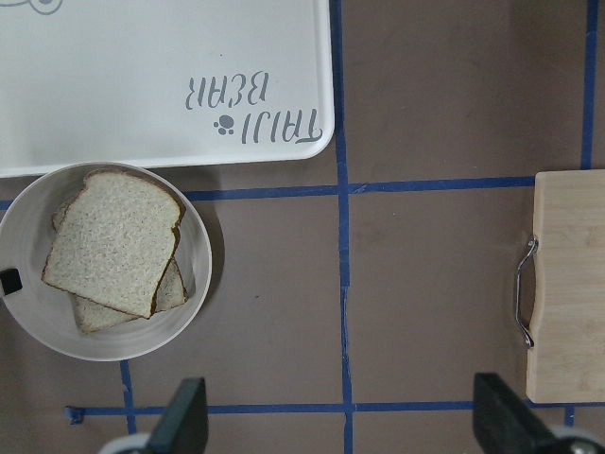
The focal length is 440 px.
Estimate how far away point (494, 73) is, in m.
0.42
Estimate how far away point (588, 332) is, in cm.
43.7
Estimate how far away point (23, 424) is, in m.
0.50
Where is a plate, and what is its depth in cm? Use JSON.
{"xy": [43, 309], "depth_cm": 45.0}
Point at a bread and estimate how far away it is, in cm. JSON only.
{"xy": [116, 240], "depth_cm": 42.0}
